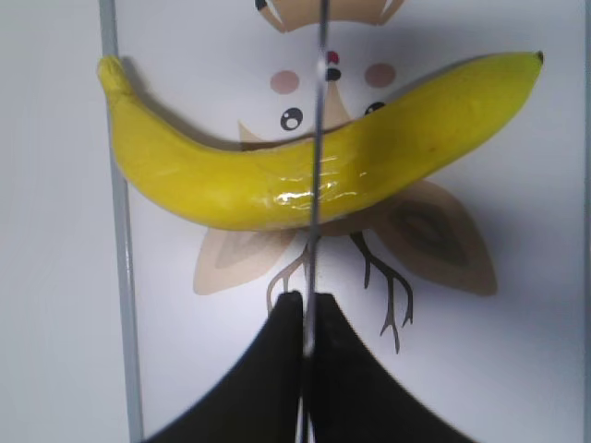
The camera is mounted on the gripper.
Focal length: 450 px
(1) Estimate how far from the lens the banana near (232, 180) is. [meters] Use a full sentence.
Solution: The picture puts the banana near (232, 180) at a depth of 0.179m.
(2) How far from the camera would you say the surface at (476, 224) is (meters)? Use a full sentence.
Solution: Relative to the camera, the surface at (476, 224) sits at a depth of 0.202m.
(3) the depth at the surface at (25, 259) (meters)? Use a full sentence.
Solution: The estimated depth of the surface at (25, 259) from the camera is 0.240m.
